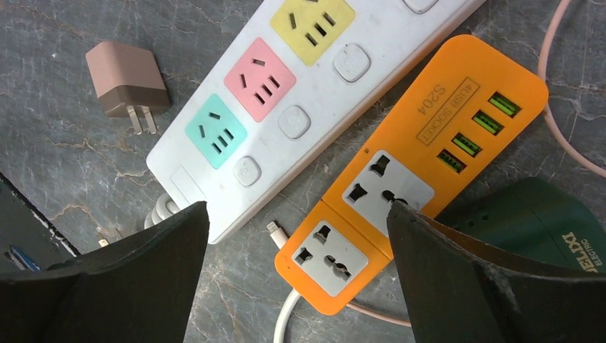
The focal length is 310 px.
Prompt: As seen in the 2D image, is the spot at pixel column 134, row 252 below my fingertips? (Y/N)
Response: Y.

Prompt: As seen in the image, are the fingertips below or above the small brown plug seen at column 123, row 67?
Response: In the image, the fingertips are below the small brown plug seen at column 123, row 67.

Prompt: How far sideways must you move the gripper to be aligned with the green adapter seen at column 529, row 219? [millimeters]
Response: About 87 millimeters right.

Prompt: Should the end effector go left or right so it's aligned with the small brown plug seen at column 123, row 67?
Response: Left, I think.

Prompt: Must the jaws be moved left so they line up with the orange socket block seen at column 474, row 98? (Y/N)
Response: N.

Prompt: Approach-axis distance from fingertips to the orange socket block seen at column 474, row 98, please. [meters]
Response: The orange socket block seen at column 474, row 98 is 0.028 meters ahead.

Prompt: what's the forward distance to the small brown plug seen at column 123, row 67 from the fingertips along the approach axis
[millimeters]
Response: Estimated 98 millimeters.

